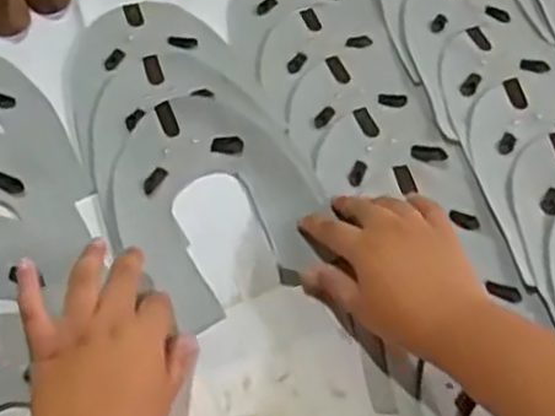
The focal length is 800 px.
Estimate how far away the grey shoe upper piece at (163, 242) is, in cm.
57.0
